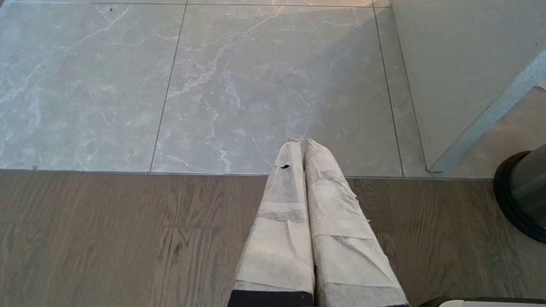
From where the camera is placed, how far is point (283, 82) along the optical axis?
37.01 inches

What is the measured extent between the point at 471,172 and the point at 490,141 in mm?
114

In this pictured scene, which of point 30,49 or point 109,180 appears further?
point 30,49

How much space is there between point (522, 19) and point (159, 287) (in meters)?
0.791

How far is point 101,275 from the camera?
2.209 ft

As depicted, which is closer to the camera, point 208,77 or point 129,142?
point 129,142

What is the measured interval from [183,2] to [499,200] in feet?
3.530

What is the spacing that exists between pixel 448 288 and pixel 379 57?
2.133 feet

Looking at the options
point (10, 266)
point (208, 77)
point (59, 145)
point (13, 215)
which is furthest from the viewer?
point (208, 77)

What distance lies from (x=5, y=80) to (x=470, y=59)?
116.4cm

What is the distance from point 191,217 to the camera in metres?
0.739

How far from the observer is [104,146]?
2.712 ft

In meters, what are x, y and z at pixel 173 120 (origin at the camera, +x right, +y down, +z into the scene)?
(-0.263, -0.085, 0.868)

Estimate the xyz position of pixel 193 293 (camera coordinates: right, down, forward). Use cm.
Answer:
(-16.3, 28.6, 66.1)

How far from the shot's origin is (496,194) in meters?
0.772

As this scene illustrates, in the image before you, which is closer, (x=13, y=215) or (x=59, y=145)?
(x=13, y=215)

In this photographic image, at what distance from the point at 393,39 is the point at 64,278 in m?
1.073

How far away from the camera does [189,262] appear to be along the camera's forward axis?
69.0 cm

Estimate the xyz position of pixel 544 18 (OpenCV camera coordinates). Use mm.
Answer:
(373, -186, 464)

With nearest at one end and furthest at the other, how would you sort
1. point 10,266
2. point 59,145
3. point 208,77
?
point 10,266, point 59,145, point 208,77

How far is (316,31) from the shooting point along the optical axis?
1045 millimetres

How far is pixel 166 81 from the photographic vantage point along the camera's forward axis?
0.935 metres

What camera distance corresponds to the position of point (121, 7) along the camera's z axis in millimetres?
1088
